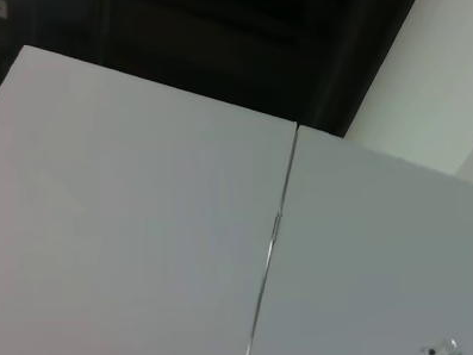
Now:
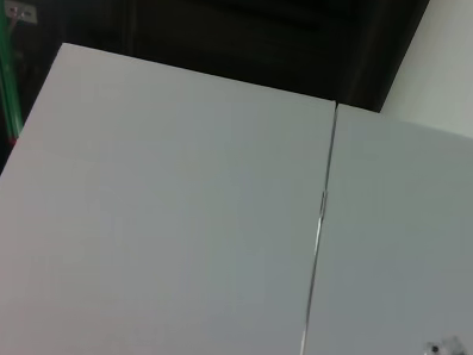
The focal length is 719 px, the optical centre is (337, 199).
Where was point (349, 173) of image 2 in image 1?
[305, 195]
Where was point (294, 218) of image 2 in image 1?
[247, 238]
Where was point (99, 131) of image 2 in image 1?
[54, 138]
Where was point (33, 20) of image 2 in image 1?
[3, 15]
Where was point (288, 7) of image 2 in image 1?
[263, 21]
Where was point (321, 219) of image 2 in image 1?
[272, 242]
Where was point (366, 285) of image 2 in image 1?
[314, 309]
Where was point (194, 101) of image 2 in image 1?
[154, 114]
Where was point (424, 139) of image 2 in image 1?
[382, 167]
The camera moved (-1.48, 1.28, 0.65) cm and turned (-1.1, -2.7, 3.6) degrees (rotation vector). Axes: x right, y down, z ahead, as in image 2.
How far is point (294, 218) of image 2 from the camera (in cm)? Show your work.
Match in image 1: (247, 238)
Lens distortion: small
With the camera's turn undone = (247, 238) rotated by (1.1, 2.7, -3.6) degrees = (283, 229)
Disparity in x = 283 - 294 = -11 px
Pixels from centre = 283 - 337 = -54 px
Depth = (focal length * move right - pixels from centre * move ahead) / disparity = (719 * (-1.48) - (-54) * 0.65) / (-11) = (-1064.12 - (-35.1)) / (-11) = -1029.02 / (-11) = 93.5 cm
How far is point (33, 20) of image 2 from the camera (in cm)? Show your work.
Match in image 1: (3, 15)
Lens distortion: too large to triangulate
Depth ~ 393.2 cm
